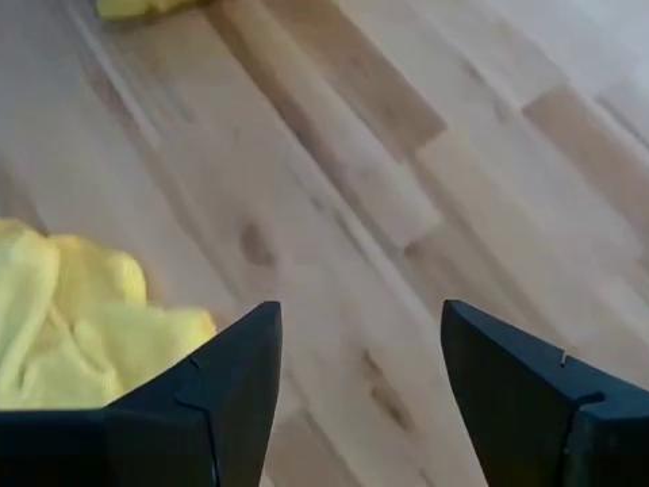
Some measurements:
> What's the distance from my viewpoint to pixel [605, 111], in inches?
11.4 in
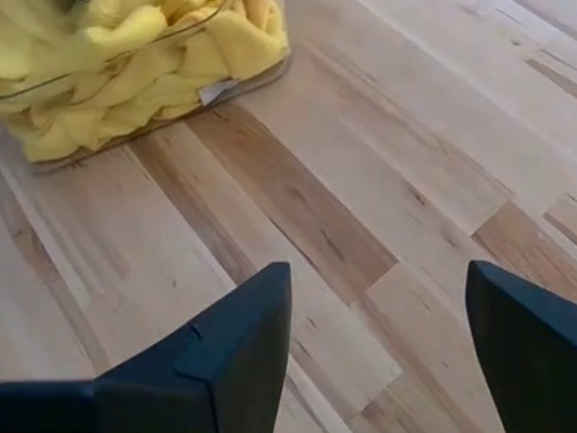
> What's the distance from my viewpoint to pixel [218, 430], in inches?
2.5 in
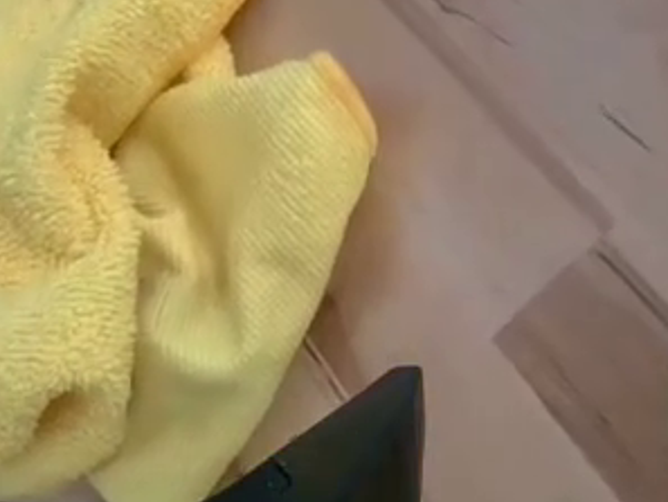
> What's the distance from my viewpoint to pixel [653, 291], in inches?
6.5 in
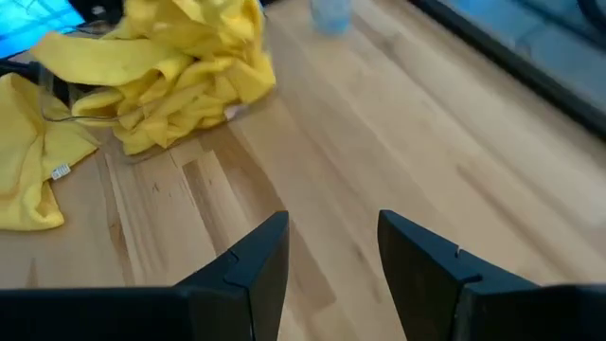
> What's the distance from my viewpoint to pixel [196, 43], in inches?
13.4 in
